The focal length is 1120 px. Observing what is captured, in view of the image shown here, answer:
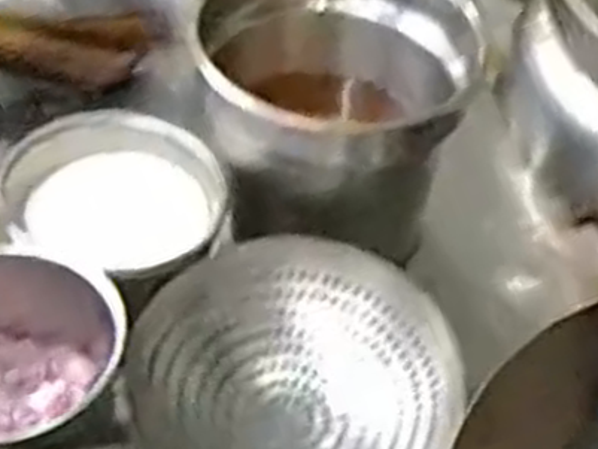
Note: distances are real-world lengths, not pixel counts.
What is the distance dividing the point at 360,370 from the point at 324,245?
0.10 meters

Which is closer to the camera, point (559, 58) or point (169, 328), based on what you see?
point (169, 328)

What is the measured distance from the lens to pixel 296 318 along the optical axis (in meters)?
0.89

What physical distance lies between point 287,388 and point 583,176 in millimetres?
394

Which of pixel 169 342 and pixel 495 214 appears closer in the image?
pixel 169 342

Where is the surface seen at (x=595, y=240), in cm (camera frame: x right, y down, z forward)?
(28.5, 1.6, 109.2)

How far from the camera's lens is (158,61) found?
1214mm

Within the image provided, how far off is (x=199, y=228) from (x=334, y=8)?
0.26m

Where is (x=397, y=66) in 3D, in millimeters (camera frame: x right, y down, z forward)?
(90, -145, 1044)

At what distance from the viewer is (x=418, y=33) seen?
95.2cm

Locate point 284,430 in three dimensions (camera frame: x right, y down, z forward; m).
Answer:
(-0.012, 0.158, 0.858)

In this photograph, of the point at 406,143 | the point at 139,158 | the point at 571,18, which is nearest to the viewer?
the point at 406,143

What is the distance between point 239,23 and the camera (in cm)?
101.0

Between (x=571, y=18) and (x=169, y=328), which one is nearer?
(x=169, y=328)

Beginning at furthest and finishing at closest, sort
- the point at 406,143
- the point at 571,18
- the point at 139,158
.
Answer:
the point at 571,18, the point at 139,158, the point at 406,143

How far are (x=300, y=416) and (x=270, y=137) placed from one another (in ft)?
0.71

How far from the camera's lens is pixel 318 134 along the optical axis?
0.85m

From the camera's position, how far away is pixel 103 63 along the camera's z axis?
117.2cm

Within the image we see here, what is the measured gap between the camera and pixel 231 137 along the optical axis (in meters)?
0.89

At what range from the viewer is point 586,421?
0.72m

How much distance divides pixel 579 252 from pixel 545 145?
0.12 meters

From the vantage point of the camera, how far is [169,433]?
0.79 meters

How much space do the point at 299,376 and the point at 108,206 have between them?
205mm
